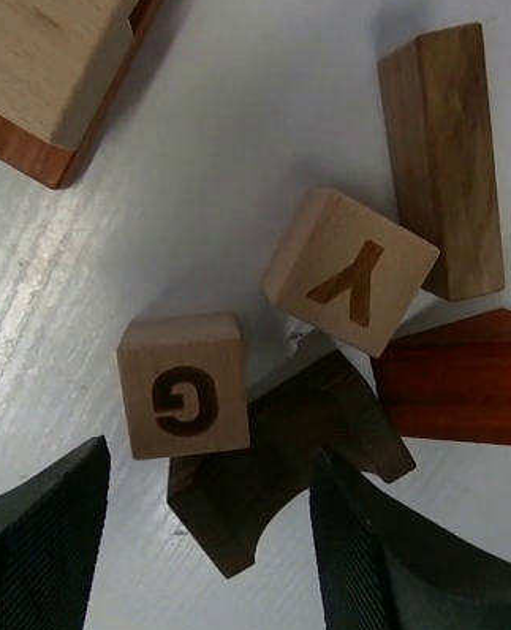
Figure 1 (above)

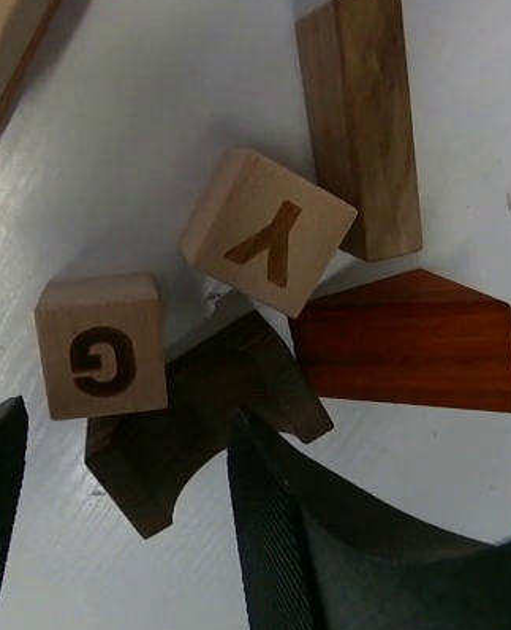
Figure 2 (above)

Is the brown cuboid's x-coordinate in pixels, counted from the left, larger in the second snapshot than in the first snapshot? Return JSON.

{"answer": "no"}

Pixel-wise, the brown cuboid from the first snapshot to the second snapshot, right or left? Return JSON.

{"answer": "left"}

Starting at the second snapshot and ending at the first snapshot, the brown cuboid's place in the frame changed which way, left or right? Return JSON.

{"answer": "right"}

